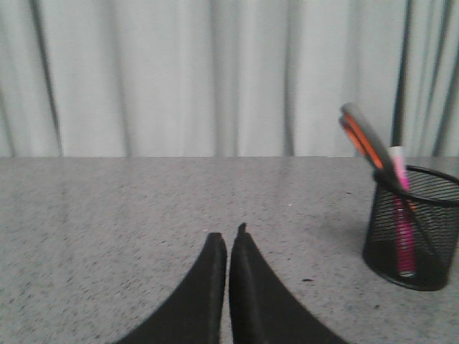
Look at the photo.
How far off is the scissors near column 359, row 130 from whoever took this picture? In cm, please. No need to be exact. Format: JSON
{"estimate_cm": 31}

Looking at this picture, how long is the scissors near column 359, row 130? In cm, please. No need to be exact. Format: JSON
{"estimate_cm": 9}

